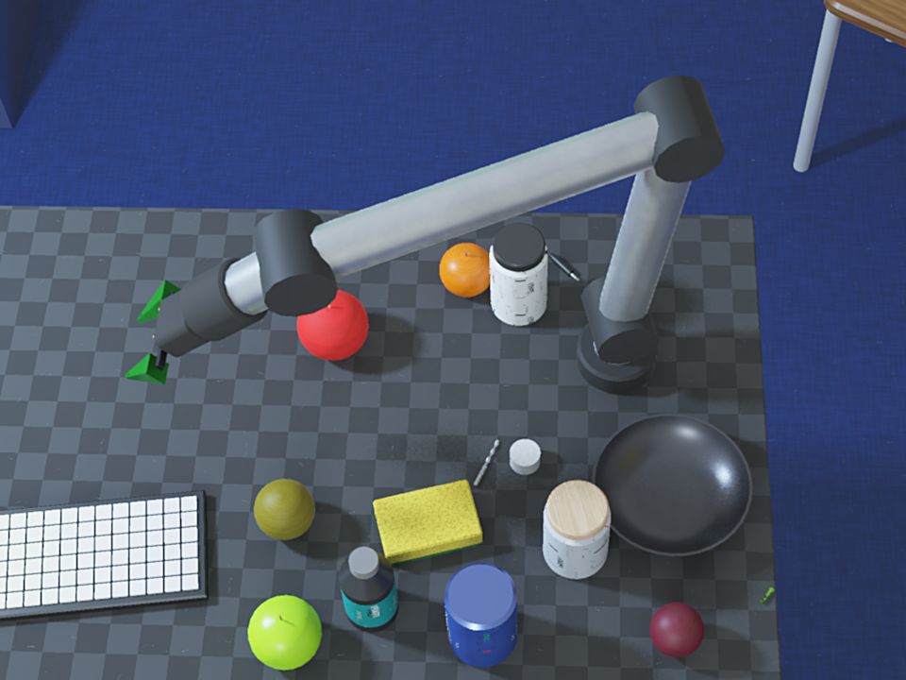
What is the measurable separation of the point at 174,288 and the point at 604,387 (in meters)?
0.51

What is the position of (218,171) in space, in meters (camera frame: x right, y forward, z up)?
(-0.449, 3.322, 0.323)

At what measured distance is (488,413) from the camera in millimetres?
1996

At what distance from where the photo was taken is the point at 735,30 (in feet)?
11.36

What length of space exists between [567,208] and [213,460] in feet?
4.64

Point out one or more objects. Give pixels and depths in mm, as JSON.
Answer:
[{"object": "bottle", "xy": [369, 590], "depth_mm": 1782}, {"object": "can", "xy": [481, 614], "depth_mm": 1748}]

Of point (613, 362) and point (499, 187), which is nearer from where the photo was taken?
point (499, 187)

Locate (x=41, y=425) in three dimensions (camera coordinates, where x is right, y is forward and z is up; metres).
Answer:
(-0.476, 2.009, -0.099)

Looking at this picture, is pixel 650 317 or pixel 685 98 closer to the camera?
pixel 685 98

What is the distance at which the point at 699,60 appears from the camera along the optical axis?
3425 mm

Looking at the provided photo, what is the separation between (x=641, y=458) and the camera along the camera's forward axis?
1.95 metres

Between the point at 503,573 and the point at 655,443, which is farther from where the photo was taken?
the point at 655,443

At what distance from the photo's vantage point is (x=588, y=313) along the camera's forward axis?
1.95m

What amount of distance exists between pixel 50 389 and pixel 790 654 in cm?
132.6

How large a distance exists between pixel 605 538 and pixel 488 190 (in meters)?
0.42

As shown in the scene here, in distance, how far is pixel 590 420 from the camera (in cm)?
198.7

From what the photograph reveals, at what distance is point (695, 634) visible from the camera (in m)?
1.79

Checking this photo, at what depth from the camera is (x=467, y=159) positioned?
331.7 centimetres
